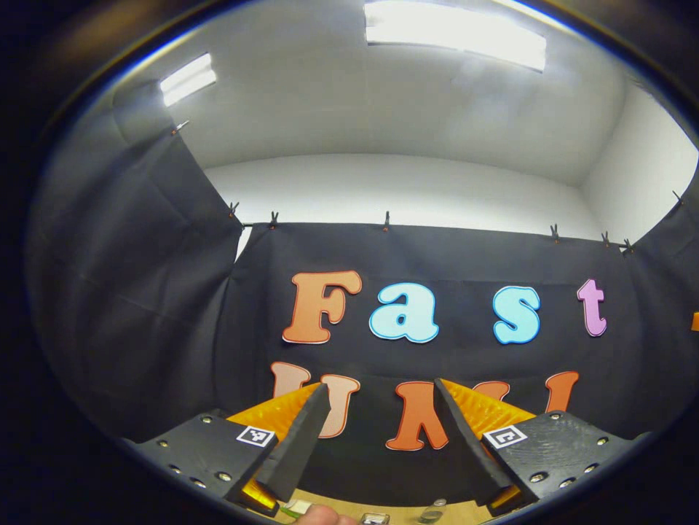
Depth estimate for the spot at pixel column 341, row 268, please. Report lengths in cm. Reply in plain English.

I'd say 75.0 centimetres.

Which one is more distant from the lens: the spot at pixel column 302, row 333 or the spot at pixel column 432, row 156? Reply in plain English.

The spot at pixel column 432, row 156, by depth.

What distance separates the spot at pixel column 461, row 429 from the camera (cm)? Reply in plain English.

I'd estimate 6.8 centimetres.

quick q: the spot at pixel column 518, row 283 farther from cam than the spot at pixel column 231, row 305? Yes or no?

No

What's the distance to the spot at pixel column 347, row 246 from the camera position (cm)? Reply in plain English.

Estimated at 77.9 centimetres.

